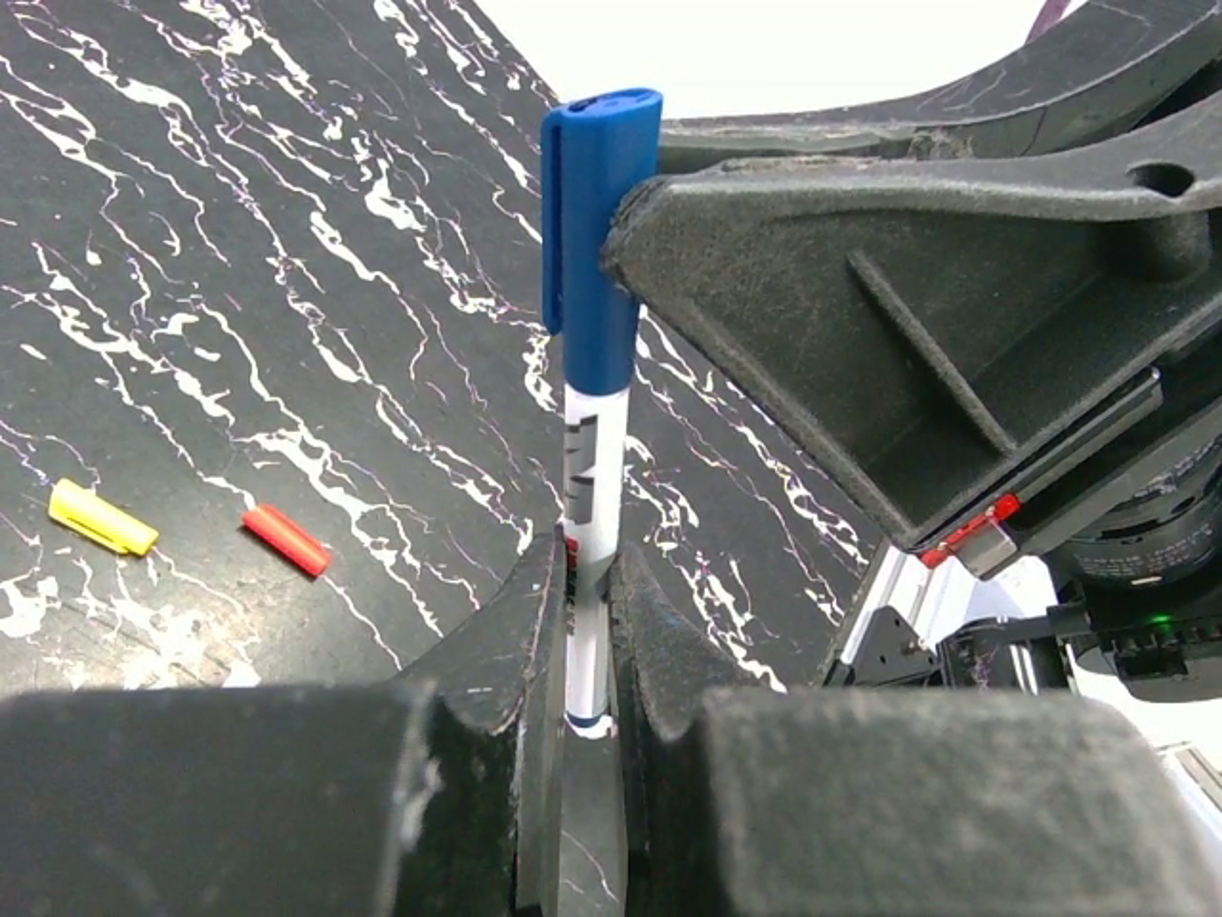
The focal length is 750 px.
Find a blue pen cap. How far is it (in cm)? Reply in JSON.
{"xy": [600, 142], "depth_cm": 8.7}
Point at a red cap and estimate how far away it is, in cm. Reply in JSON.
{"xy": [264, 520], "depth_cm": 33.5}
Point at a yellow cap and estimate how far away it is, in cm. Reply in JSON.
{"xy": [79, 507], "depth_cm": 29.7}
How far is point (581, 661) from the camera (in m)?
0.149
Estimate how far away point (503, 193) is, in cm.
53.9
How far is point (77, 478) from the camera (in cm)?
31.1
